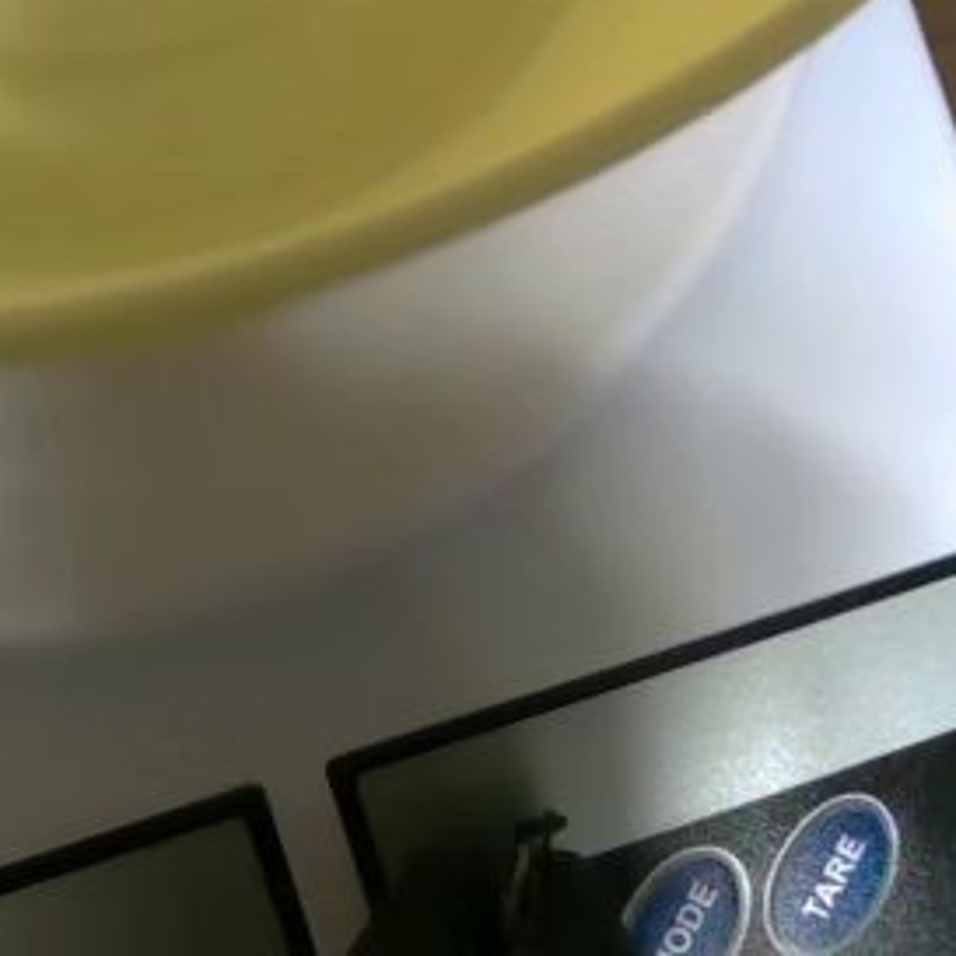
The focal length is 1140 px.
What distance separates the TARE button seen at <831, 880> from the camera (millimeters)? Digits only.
101
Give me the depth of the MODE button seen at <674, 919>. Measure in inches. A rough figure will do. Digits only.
4
